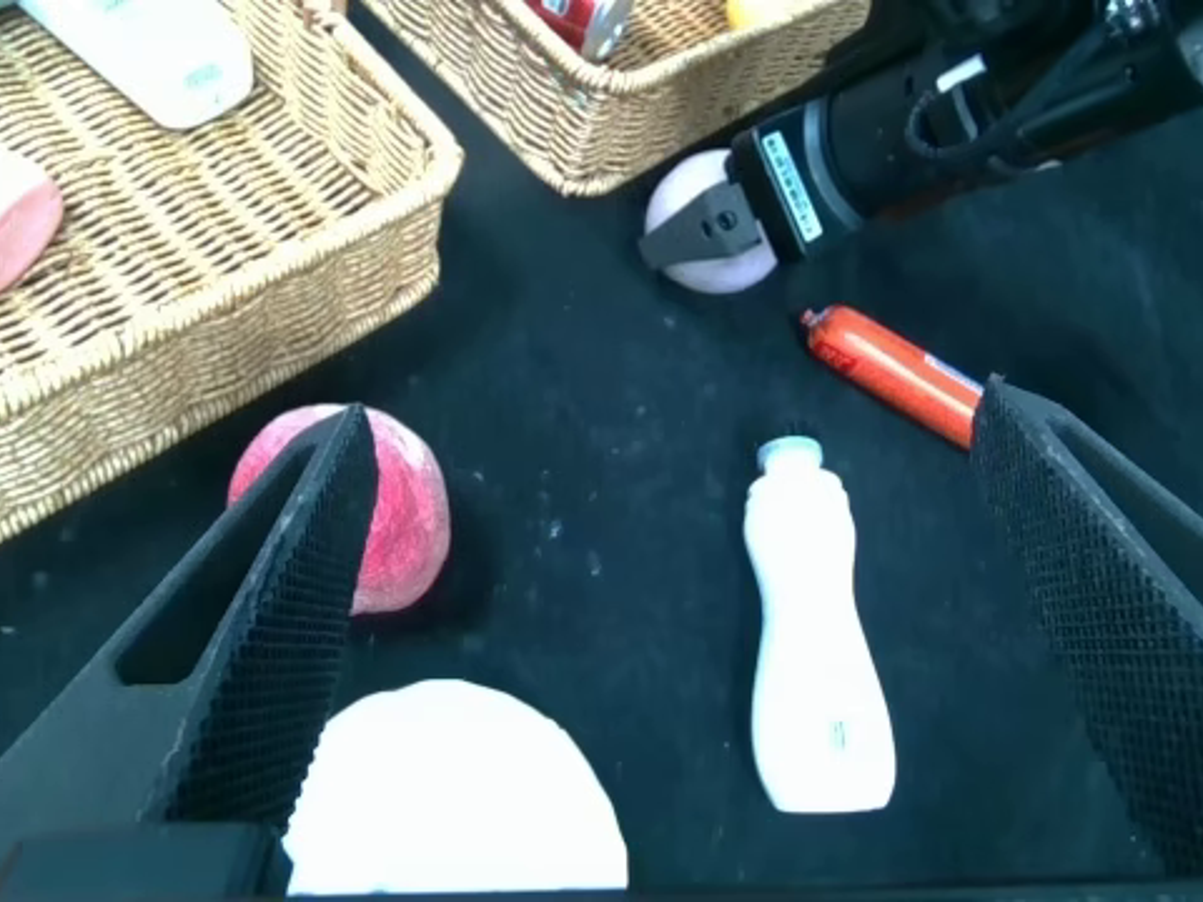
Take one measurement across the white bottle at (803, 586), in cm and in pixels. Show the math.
True size ≈ 13.6 cm
Edges: (785, 440), (831, 810)
Size in pixels = √((831 − 785)² + (810 − 440)²) = 373 px
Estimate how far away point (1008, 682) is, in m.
0.33
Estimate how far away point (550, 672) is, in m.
0.28
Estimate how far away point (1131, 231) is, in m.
0.51
